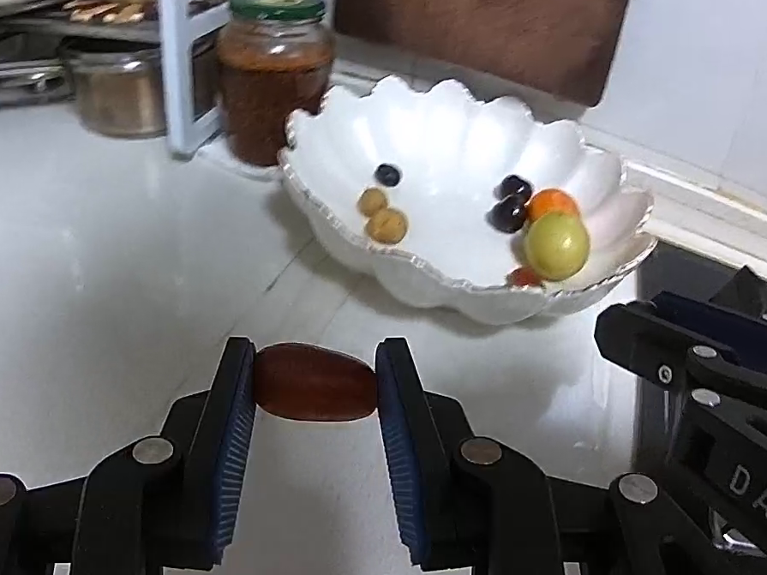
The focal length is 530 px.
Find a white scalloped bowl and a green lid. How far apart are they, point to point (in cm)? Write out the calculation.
White scalloped bowl: at (434, 142), depth ≈ 47.3 cm
Green lid: at (278, 8), depth ≈ 39.0 cm
Offset across the image ≈ 16.8 cm
Depth offset = 47.3 - 39.0 = 8.3 cm
Straight-line distance = √(offset across the image² + depth offset²) = √(16.8² + 8.3²) = 18.7 cm
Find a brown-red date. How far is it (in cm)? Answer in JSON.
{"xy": [315, 392], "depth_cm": 11.2}
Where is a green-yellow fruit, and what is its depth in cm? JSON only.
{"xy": [555, 242], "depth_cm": 33.3}
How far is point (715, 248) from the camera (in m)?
0.411
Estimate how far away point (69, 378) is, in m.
0.271
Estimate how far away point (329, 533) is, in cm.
21.3
